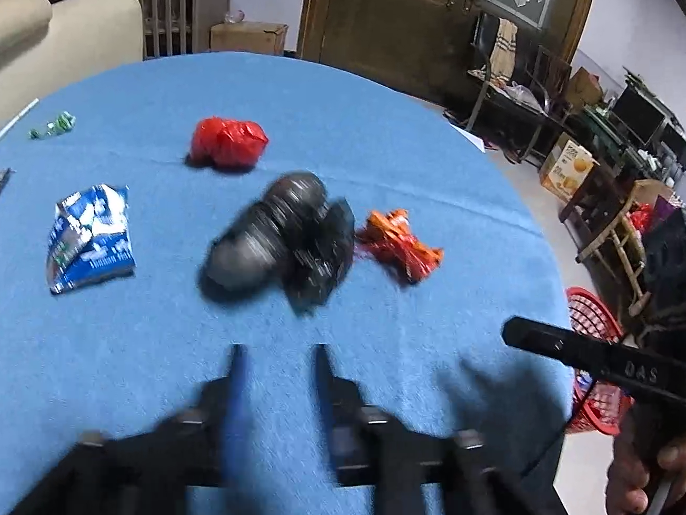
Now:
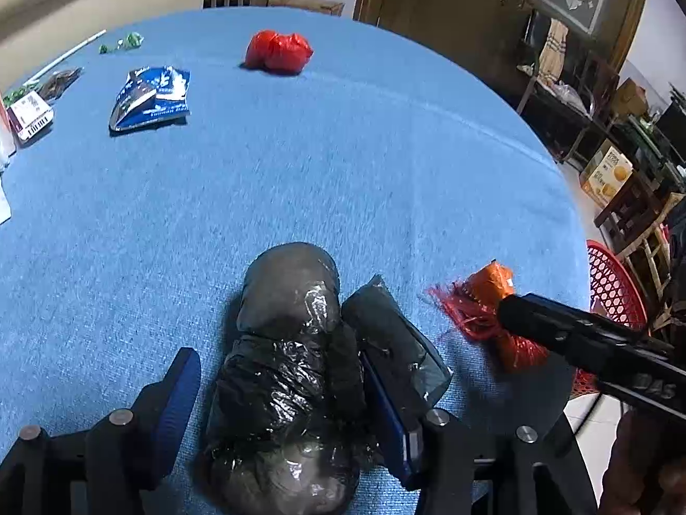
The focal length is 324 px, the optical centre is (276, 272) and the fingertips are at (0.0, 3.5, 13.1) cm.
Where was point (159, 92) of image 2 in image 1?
[96, 224]
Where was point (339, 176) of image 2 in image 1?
[315, 330]
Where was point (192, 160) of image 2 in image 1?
[147, 335]
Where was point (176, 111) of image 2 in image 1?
[119, 259]
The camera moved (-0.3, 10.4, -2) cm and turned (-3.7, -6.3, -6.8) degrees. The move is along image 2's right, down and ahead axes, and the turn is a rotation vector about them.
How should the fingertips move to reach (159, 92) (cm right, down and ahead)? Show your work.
Match in image 1: (96, 224)
Lens distortion: too large to triangulate
Estimated depth ≈ 25.8 cm
Right of the camera ≈ -11.0 cm
Down from the camera ≈ -17.0 cm
Offset = (right, down, depth) − fingertips = (-11.0, -17.0, 25.8) − (0.0, 3.5, 13.1) = (-11.0, -20.5, 12.7) cm
Would closing now pinch that exact spot? no
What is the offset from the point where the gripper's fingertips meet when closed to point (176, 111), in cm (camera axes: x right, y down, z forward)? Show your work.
Match in image 1: (119, 259)
Lens distortion: too large to triangulate
Estimated depth ≈ 25.0 cm
Right of the camera ≈ -8.7 cm
Down from the camera ≈ -14.1 cm
Offset = (right, down, depth) − fingertips = (-8.7, -14.1, 25.0) − (0.0, 3.5, 13.1) = (-8.7, -17.6, 11.9) cm
Would closing now pinch that exact spot? no
